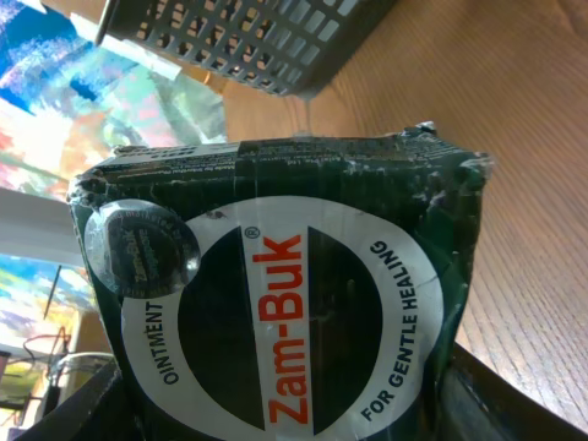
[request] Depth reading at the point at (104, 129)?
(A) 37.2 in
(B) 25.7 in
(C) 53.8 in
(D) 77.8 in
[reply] (A) 37.2 in
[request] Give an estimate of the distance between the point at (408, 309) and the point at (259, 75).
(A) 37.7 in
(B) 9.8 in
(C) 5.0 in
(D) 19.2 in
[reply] (D) 19.2 in
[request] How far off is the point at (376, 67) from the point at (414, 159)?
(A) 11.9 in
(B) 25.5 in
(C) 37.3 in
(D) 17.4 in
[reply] (D) 17.4 in
